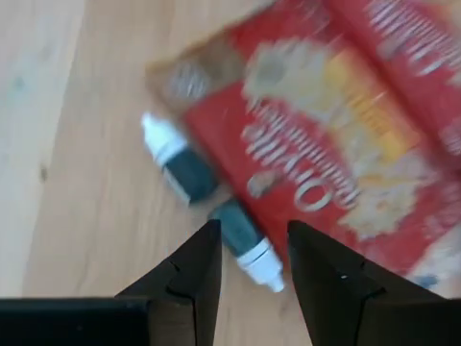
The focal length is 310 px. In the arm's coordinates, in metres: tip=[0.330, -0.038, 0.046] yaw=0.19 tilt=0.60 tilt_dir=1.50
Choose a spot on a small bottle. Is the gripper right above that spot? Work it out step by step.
Small bottle: at (186, 169)
Spot straight below the gripper: (233, 234)
Gap right in the picture ~ -0.022 m
Gap up in the picture ~ 0.030 m
Picture right, in the arm's axes = (cos(yaw), sin(yaw)) = (cos(0.19), sin(0.19)) = (0.982, 0.189)
Picture up, in the arm's axes = (-sin(yaw), cos(yaw)) = (-0.189, 0.982)
Move = gap right * picture right + gap up * picture up = -0.022 * (0.982, 0.189) + 0.030 * (-0.189, 0.982) = (-0.027, 0.025) m
Goal = tip + move = (0.330, -0.038) + (-0.027, 0.025) = (0.303, -0.013) m
Length of the move = sqrt((-0.027)**2 + 0.025**2) = 0.037 m
Lined up (within 0.02 m)? 0.037 >= 0.02, so no
